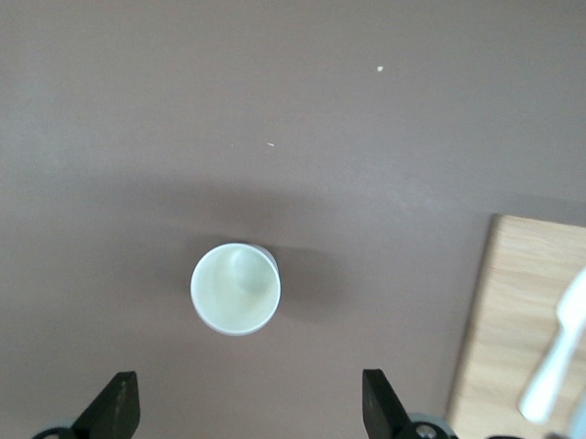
- required lateral move for the pale utensil at (x=558, y=364): Right
- fingertip plane to the pale utensil at (x=558, y=364): 7.2 inches
